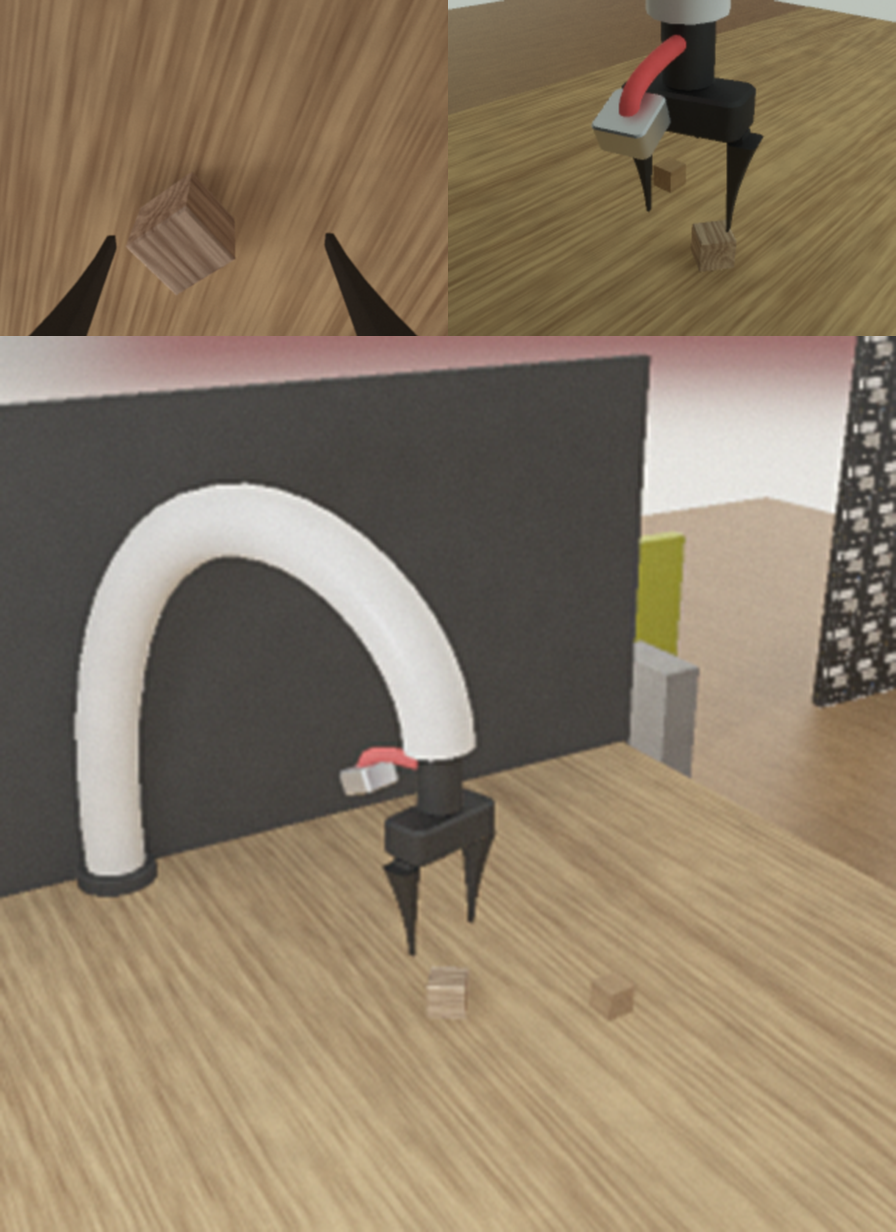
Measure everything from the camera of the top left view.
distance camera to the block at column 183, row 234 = 17.9 cm
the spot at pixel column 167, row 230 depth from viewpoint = 17.8 cm
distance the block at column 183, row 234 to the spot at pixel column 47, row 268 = 10.4 cm
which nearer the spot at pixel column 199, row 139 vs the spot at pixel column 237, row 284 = the spot at pixel column 199, row 139
